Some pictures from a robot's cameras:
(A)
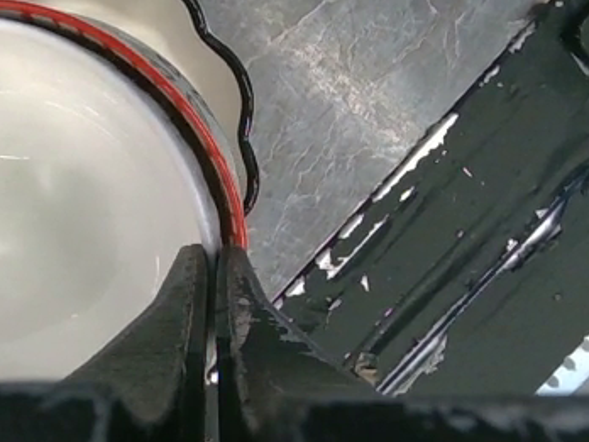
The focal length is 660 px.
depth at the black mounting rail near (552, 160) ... 28.4 cm
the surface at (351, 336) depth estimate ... 28.7 cm
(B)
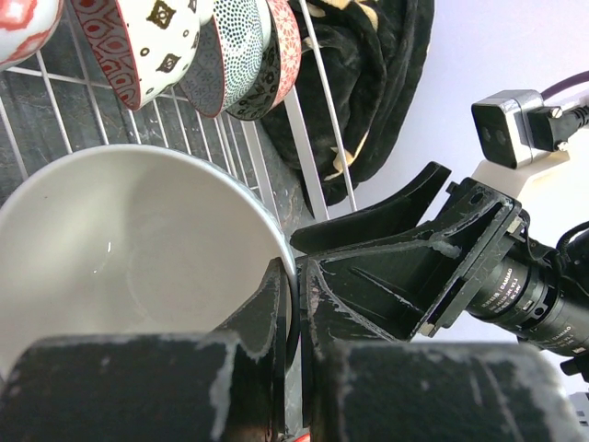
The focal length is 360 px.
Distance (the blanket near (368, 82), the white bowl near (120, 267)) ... 43.0 cm
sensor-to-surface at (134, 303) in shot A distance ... 17.3 cm
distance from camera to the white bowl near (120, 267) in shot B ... 16.8 cm
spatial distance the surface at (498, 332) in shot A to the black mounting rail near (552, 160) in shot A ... 7.6 cm
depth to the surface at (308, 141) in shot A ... 26.8 cm
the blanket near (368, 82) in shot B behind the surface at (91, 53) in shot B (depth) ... 23.0 cm
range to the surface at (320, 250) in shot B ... 26.1 cm
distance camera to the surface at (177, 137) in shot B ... 34.4 cm
